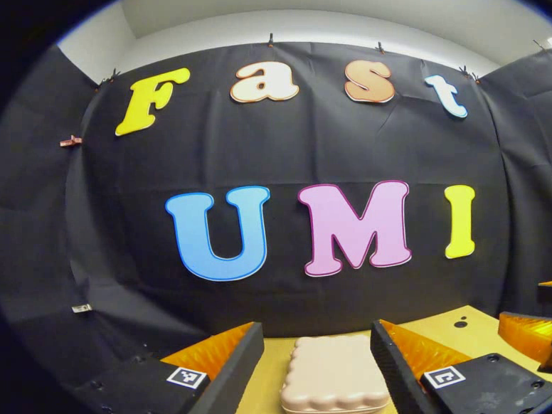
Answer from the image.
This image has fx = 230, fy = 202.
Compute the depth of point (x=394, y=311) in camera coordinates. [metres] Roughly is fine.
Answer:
0.64
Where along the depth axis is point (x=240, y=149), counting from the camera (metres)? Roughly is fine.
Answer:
0.69
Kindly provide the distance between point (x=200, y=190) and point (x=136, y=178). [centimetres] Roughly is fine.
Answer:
28
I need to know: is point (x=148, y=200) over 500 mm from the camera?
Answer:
Yes
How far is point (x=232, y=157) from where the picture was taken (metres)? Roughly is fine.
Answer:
0.69
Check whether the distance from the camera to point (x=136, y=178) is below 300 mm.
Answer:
No
